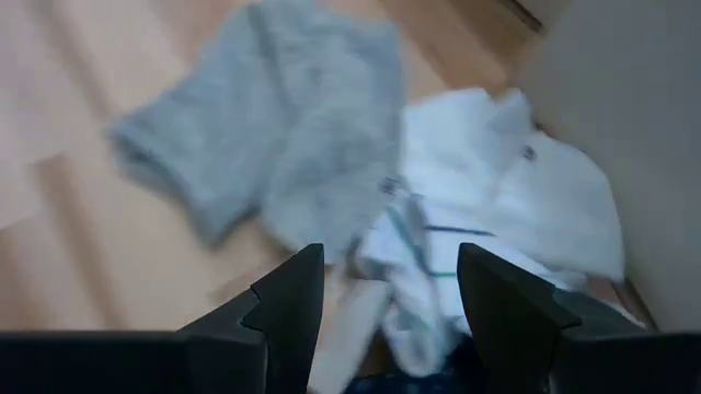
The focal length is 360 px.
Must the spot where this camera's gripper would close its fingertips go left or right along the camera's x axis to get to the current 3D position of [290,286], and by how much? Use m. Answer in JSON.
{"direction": "left", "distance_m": 0.024}

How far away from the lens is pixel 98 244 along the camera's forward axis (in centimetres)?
16.3

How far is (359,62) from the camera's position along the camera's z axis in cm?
19.1

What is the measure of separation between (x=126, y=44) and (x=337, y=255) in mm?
177

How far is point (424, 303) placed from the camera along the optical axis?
0.135 m

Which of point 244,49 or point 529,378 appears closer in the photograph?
point 529,378

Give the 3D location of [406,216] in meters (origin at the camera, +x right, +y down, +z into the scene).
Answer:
(0.023, 0.007, 0.152)

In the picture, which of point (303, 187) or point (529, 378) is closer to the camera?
point (529, 378)

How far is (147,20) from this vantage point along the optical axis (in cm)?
21.1

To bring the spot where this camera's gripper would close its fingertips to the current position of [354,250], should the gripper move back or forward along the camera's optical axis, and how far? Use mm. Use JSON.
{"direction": "forward", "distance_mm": 39}

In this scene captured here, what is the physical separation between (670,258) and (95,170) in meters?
0.280

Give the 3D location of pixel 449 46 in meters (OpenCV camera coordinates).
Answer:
(0.064, -0.102, 0.236)

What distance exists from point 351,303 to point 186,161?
10.0cm

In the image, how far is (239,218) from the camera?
16.4 cm

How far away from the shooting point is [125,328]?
0.152 metres

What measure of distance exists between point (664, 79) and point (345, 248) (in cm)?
14.9

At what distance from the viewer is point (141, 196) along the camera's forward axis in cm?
17.3

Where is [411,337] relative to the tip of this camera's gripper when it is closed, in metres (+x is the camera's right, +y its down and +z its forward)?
(0.011, 0.033, 0.022)

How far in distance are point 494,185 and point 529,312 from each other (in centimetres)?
11.4

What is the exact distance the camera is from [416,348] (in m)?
0.129

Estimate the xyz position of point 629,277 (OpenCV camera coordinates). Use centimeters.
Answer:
(14.7, 4.2, 18.7)

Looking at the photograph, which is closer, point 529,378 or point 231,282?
point 529,378

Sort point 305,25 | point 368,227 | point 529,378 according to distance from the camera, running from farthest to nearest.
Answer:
1. point 305,25
2. point 368,227
3. point 529,378

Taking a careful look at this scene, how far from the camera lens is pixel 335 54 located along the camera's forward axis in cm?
19.6

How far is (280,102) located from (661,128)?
0.583 ft

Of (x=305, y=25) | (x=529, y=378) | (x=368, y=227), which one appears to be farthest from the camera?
(x=305, y=25)

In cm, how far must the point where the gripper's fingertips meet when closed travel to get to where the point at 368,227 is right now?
4.0
